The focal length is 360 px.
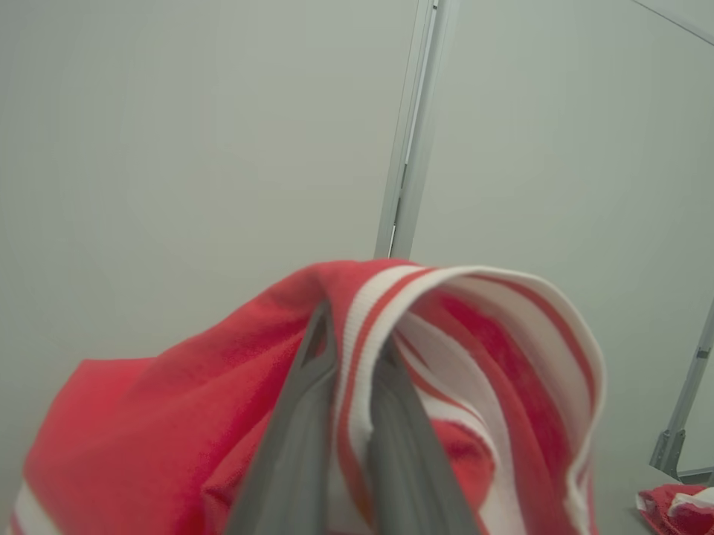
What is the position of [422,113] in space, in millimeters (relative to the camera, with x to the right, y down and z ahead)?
(114, -271, 659)

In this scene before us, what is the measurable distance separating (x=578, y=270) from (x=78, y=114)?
3.198 ft

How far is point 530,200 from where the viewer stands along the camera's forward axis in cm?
76.0

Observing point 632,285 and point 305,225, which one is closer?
point 305,225

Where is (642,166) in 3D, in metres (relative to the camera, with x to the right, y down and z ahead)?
(0.652, -0.232, 0.833)

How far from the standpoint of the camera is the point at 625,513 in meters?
0.461

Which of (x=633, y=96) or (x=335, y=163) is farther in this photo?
(x=633, y=96)

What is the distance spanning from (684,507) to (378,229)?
57.4cm

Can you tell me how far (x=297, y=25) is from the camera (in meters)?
0.576

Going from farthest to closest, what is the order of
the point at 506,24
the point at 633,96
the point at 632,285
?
the point at 632,285 > the point at 633,96 > the point at 506,24

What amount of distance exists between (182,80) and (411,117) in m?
0.372

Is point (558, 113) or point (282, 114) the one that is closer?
point (282, 114)

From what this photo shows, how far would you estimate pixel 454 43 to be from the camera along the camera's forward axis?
65.6 cm

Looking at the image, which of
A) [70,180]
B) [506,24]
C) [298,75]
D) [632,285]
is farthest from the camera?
[632,285]

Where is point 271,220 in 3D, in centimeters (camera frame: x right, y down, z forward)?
(-14.2, -7.7, 61.2)

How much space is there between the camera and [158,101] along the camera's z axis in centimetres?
53.4

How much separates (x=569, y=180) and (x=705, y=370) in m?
0.737

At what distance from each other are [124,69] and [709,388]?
156.0cm

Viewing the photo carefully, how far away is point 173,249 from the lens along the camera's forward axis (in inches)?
22.43

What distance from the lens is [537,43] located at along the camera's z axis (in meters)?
0.704

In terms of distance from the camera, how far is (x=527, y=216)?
765 millimetres

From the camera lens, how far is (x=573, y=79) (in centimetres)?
74.1

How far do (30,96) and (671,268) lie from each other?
134.2 cm
